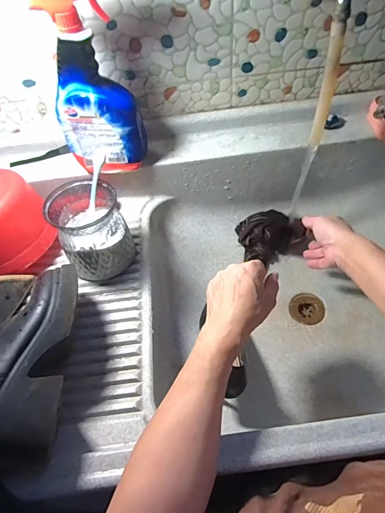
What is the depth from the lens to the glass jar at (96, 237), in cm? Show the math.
Opposite edges: (67, 182), (115, 277)
Real span across the line of sight: about 16.2 cm
Apparent span = sqrt((115 - 67)^2 + (277 - 182)^2) = 106 px
Focal length: about 350 px
Distance from the camera = focal length * real span / apparent span = 350 * 16.2 / 106 = 53.5 cm
